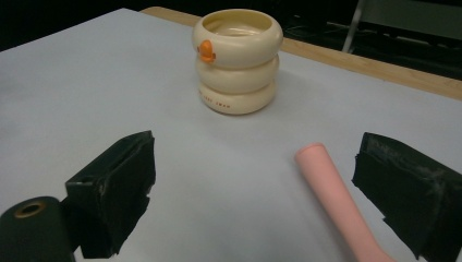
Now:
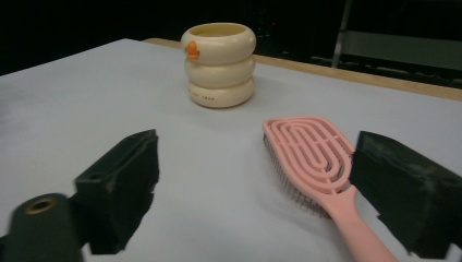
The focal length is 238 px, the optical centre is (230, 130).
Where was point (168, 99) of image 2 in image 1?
[175, 99]
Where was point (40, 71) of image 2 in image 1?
[30, 52]
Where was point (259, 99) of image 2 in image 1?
[280, 103]
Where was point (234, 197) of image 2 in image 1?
[256, 243]
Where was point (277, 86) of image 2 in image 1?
[300, 84]
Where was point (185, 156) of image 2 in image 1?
[198, 183]
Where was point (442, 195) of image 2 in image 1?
on the gripper
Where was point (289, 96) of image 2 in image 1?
[314, 100]
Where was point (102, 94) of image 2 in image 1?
[101, 88]
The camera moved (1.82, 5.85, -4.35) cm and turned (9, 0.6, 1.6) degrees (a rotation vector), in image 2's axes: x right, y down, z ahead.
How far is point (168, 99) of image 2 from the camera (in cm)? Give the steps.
Same point in image 1: (175, 99)
Lens distortion: small
With the camera's turn undone = (175, 99) rotated by (-9, -0.6, -1.6) degrees = (172, 138)
Shift in y = 138 - 99 = 39 px
Pixels from centre = 138 - 130 = 8 px
Depth = (focal length * move down - pixels from centre * move ahead) / shift = (238 * 5.85 - 8 * (-4.35)) / 39 = (1392.3 - (-34.8)) / 39 = 1427.1 / 39 = 36.6 cm
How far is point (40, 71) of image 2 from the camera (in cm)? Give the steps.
Same point in image 1: (30, 52)
Lens distortion: small
With the camera's turn undone = (30, 52) rotated by (-9, -0.6, -1.6) degrees = (32, 97)
Shift in y = 97 - 71 = 26 px
Pixels from centre = 97 - 130 = -33 px
Depth = (focal length * move down - pixels from centre * move ahead) / shift = (238 * 5.85 - (-33) * (-4.35)) / 26 = (1392.3 - 143.55) / 26 = 1248.75 / 26 = 48.0 cm
